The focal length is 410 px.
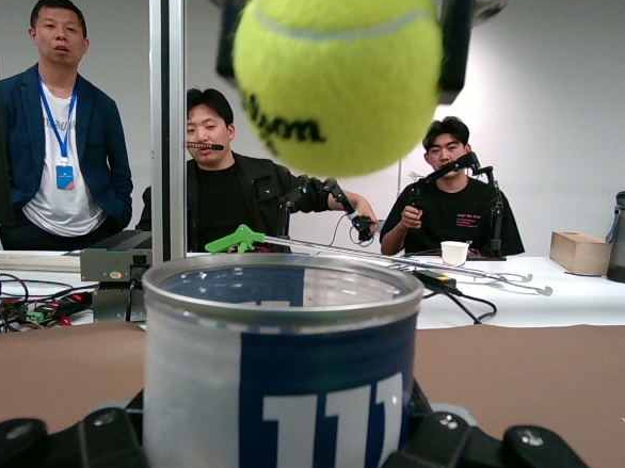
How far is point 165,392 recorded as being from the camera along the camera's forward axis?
0.339 ft

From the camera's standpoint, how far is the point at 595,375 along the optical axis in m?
0.523

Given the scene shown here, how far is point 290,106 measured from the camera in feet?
0.545

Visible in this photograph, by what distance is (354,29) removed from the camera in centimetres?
14.6

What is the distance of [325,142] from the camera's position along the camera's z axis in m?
0.175

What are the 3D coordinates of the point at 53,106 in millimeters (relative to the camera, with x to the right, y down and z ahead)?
(-951, -471, 1509)

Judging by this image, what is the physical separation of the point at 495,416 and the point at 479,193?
147.5 cm

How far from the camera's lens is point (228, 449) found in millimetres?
96

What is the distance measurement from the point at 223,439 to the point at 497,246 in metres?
1.409

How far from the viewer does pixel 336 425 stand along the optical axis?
9.7 centimetres

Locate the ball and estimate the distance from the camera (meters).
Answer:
[338,69], 0.152 meters

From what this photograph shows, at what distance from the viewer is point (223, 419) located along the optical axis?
9.5cm

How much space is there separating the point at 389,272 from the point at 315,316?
66mm

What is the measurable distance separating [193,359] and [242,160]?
5.140 feet

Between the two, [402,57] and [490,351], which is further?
[490,351]

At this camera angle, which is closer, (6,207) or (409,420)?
(409,420)

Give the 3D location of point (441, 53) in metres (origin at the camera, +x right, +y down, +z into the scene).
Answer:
(0.051, -0.072, 0.164)

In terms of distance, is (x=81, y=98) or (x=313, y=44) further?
(x=81, y=98)
